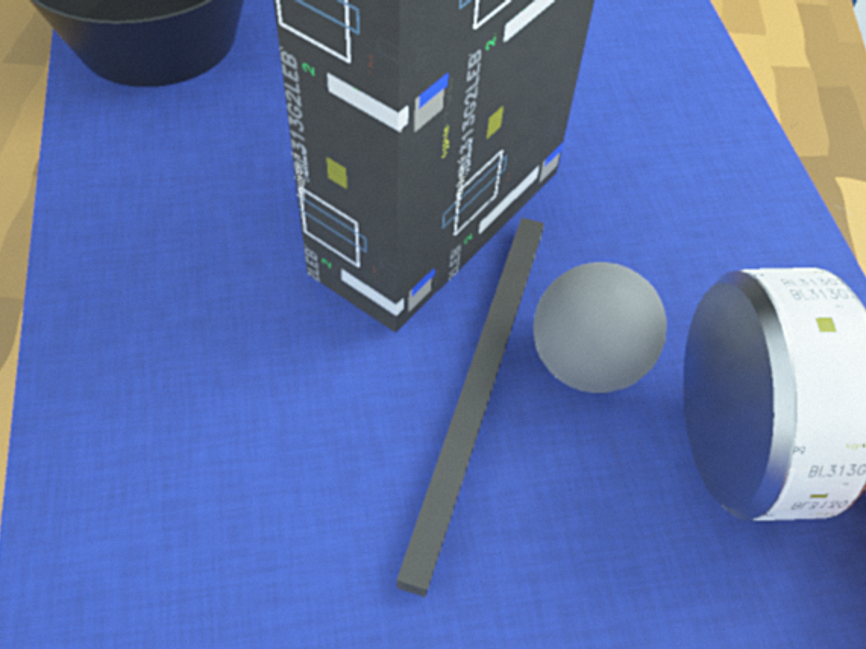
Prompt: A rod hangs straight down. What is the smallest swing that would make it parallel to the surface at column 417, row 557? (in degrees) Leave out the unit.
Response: 90

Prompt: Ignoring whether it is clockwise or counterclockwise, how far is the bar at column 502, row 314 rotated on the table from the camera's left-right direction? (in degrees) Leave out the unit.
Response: 73

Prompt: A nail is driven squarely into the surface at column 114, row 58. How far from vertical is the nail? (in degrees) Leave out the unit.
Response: 71

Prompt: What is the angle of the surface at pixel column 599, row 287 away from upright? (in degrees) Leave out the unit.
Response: 80

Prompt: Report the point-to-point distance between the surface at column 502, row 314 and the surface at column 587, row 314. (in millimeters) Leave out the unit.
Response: 53

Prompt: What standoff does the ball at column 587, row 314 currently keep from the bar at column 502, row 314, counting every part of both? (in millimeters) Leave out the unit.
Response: 12

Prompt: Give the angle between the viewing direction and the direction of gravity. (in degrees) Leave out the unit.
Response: 36

